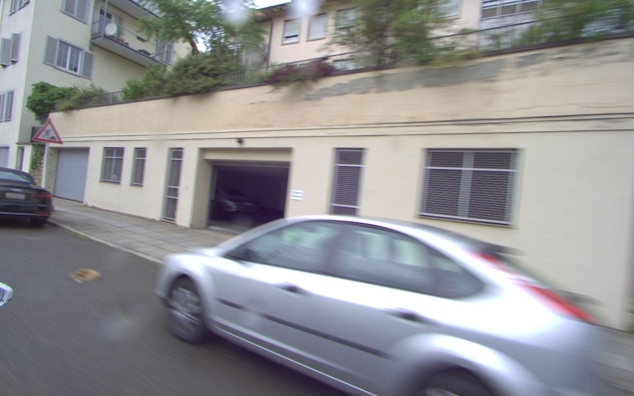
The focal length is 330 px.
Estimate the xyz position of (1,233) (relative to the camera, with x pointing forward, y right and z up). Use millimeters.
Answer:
(7369, -7165, -574)

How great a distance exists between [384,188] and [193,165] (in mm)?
6583

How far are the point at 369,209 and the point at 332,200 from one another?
3.45ft

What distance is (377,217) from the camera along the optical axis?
7200 mm

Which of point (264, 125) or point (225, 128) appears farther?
point (225, 128)

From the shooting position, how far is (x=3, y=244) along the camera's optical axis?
20.8 feet

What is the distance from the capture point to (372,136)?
24.0ft

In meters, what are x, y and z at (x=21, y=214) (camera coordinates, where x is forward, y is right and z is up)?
(7.60, -6.92, -0.16)

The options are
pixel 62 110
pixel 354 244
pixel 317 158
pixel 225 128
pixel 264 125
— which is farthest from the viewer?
pixel 62 110

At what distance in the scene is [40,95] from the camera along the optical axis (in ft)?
55.0

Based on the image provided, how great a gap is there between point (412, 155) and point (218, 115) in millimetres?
6311

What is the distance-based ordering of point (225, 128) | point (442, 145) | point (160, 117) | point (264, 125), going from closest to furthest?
point (442, 145)
point (264, 125)
point (225, 128)
point (160, 117)

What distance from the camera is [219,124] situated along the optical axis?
10.0 m

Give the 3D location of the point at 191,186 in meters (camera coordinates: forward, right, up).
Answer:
(10.59, -4.14, 0.62)

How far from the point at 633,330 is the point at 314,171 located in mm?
6429

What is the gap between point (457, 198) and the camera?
13548mm

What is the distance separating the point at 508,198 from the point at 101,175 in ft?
54.7

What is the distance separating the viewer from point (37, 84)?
1733 centimetres

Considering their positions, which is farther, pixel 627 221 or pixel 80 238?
pixel 80 238

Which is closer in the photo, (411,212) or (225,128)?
(411,212)

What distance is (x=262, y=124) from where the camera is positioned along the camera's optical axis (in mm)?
9106

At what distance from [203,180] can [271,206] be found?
10.1m

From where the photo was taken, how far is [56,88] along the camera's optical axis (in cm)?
1755
